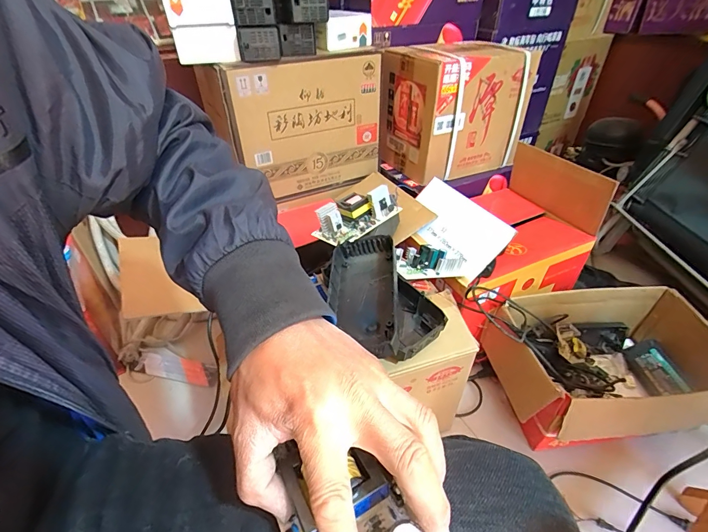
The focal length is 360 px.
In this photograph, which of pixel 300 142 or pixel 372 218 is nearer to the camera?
pixel 372 218

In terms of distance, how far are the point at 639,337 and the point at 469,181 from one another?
0.554m

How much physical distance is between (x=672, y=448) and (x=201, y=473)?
36.58 inches

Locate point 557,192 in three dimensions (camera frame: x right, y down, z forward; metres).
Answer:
(0.491, -0.176, 0.871)

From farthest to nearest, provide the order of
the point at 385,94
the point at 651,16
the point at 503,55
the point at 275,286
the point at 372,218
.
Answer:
the point at 651,16
the point at 385,94
the point at 503,55
the point at 372,218
the point at 275,286

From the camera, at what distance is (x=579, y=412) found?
0.620m

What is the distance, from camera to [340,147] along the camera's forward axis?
915 mm

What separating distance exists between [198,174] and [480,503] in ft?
0.996

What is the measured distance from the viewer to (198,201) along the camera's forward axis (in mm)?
280

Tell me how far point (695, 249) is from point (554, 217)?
29.0cm

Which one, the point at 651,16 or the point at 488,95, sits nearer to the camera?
the point at 488,95

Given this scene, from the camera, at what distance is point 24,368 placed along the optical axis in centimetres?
23.4

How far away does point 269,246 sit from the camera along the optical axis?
273 millimetres

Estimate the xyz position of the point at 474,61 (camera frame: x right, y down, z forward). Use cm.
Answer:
(26.6, -45.1, 79.5)

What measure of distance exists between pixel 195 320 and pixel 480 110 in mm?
931

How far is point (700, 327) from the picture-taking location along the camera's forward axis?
750mm

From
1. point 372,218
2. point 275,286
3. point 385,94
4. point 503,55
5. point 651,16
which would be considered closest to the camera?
point 275,286

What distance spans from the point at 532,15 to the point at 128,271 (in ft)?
3.938

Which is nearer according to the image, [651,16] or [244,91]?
[244,91]

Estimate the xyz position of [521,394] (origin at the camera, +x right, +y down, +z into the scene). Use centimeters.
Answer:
(32.0, 24.6, 69.0)

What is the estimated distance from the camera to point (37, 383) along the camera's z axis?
0.245 meters

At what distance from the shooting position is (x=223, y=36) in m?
0.697

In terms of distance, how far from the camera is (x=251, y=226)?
0.267 m
